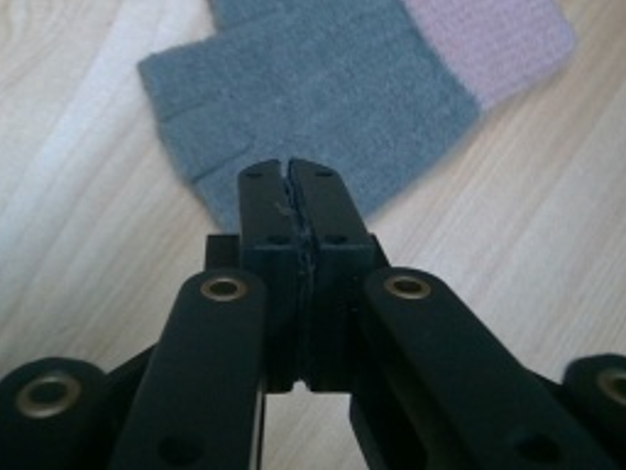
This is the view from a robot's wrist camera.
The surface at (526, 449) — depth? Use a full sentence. In this image, the depth of the surface at (526, 449) is roughly 5.5 centimeters.
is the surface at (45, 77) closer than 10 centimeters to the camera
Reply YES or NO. NO
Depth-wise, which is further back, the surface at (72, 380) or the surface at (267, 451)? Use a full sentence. Looking at the surface at (72, 380) and the surface at (267, 451), the one further back is the surface at (267, 451).
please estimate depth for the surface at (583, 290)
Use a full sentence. The surface at (583, 290) lies at roughly 20.4 centimeters from the camera.
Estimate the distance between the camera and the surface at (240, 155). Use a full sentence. The depth of the surface at (240, 155) is 18.4 centimeters.
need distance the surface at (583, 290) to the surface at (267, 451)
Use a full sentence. The Euclidean distance from the surface at (583, 290) to the surface at (267, 451) measures 12.6 centimeters.
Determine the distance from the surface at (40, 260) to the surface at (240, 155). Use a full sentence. The real-world distance between the surface at (40, 260) and the surface at (240, 155) is approximately 7.7 centimeters.
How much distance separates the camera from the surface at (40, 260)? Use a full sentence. The surface at (40, 260) has a depth from the camera of 16.8 centimeters.
